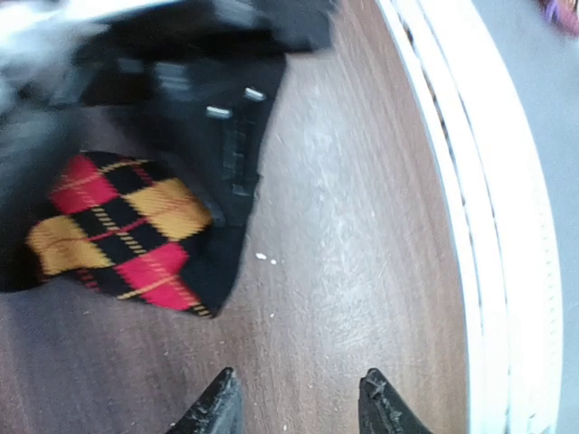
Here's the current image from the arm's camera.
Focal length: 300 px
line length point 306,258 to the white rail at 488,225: 14.1 centimeters
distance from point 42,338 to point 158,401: 8.0 centimeters
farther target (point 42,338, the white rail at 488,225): the white rail at 488,225
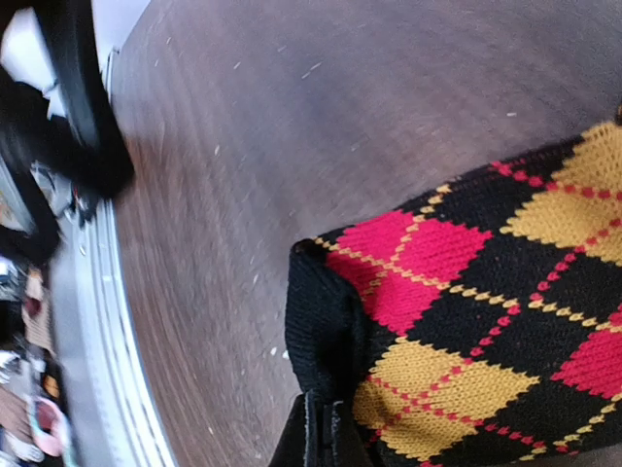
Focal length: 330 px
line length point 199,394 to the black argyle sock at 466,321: 13.0 centimeters
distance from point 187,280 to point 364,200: 10.4 centimeters
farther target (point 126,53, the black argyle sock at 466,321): point 126,53
